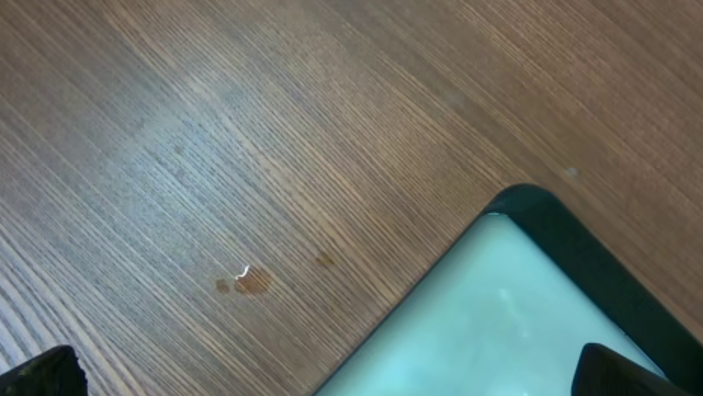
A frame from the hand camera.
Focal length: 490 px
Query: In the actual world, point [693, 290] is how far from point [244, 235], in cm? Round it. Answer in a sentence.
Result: The distance is about 29cm.
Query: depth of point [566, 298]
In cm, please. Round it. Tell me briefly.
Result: Depth: 30cm.
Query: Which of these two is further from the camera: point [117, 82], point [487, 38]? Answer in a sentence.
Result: The farther one is point [487, 38].
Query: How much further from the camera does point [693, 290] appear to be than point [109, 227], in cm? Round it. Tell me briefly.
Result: Close to 6cm.
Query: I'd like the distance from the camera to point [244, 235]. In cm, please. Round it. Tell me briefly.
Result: 28cm, roughly.
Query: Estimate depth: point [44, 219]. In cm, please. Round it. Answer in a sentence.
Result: That's 26cm.
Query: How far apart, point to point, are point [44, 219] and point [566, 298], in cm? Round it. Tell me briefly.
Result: Looks like 30cm.
